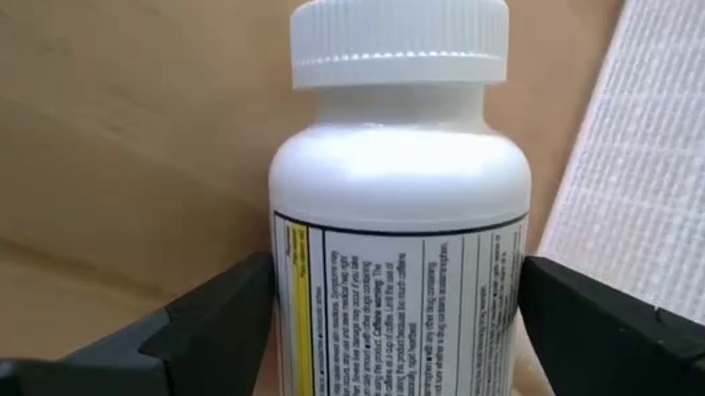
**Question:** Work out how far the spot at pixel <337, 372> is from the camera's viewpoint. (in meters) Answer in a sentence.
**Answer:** The spot at pixel <337, 372> has a depth from the camera of 0.090 meters.

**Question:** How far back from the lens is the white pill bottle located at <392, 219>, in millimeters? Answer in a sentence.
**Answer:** From the lens, the white pill bottle located at <392, 219> is about 80 millimeters away.

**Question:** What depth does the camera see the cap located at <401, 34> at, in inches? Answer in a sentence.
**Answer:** The z-distance from the camera to the cap located at <401, 34> is 3.1 inches.

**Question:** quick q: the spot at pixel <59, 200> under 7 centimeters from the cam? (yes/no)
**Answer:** no

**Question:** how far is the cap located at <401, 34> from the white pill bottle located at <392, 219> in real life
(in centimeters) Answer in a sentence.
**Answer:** From the white pill bottle located at <392, 219> to the cap located at <401, 34> it is 3.4 centimeters.

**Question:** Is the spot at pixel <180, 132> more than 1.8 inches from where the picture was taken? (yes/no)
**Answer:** yes

